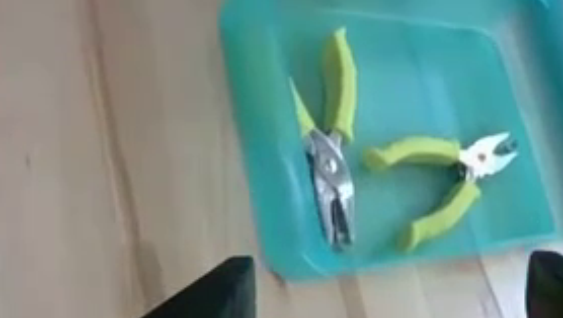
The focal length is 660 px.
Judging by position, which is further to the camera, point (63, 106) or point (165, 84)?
point (165, 84)

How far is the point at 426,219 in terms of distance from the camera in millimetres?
376

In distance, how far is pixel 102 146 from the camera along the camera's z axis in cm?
32.7

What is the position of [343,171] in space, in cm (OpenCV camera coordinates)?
(3.5, 0.7, 36.7)

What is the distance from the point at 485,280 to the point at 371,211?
0.091 meters

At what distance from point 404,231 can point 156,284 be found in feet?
0.469

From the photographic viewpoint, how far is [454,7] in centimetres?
46.2

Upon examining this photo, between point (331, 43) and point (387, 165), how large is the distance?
0.263 ft

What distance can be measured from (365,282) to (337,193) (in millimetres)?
53

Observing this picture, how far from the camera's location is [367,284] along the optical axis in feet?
1.200

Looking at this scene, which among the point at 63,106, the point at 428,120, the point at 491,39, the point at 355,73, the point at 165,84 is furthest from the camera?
the point at 491,39

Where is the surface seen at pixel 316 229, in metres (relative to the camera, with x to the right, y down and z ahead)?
(0.016, 0.031, 0.294)

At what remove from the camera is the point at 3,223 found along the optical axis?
29.3 cm

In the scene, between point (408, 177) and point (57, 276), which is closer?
point (57, 276)

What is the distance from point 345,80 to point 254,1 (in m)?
0.078

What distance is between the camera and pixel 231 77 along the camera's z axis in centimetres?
37.0

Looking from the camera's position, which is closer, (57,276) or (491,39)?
(57,276)

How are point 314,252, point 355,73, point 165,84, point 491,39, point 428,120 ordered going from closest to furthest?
1. point 314,252
2. point 165,84
3. point 355,73
4. point 428,120
5. point 491,39

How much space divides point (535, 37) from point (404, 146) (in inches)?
6.68

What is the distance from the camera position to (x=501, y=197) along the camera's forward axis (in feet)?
1.444

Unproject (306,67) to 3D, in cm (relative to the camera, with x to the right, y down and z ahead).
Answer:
(1.6, -5.5, 40.0)

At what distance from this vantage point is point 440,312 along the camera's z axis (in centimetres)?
38.2

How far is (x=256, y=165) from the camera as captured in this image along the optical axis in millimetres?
346
